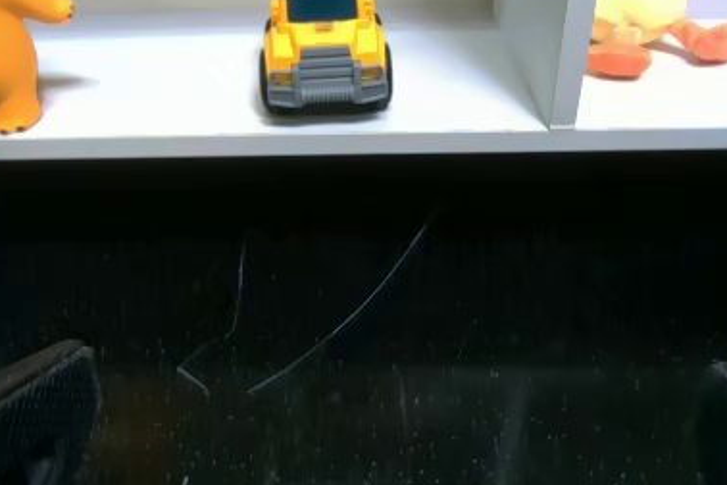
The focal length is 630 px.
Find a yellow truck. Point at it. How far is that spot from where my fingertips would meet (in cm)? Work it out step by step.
Where the fingertips would meet: pixel (364, 432), depth ≈ 9.6 cm
Yellow truck: pixel (327, 68), depth ≈ 28.2 cm
Ahead = object depth - fingertip depth = 28.2 - 9.6 = 18.6 cm
Right of the fingertips ≈ -1.6 cm
Down from the fingertips ≈ -9.6 cm
Straight-line distance = √(ahead² + right² + down²) = √(18.6² + (-1.6)² + (-9.6)²) = 21.0 cm
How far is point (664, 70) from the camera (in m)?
0.337
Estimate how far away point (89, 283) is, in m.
0.356
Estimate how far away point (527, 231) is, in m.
0.383
